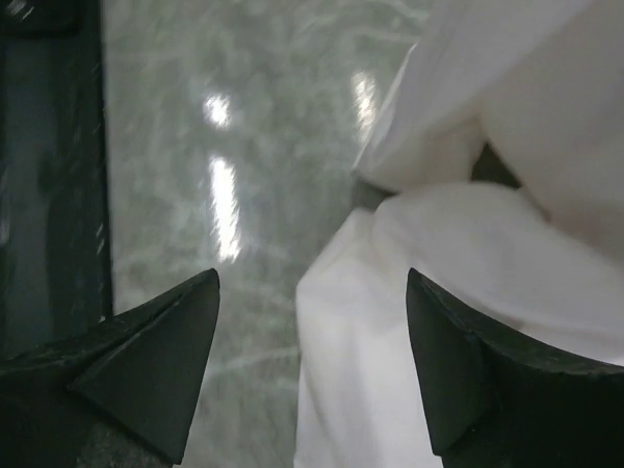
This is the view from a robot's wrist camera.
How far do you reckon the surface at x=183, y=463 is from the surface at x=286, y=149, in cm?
22 centimeters
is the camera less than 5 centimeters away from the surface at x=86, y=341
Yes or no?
no
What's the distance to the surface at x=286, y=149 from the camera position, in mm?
287 millimeters
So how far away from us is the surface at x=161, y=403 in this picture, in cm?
10 centimeters
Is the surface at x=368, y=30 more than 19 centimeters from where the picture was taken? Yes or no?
yes
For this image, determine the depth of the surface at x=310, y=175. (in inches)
11 inches
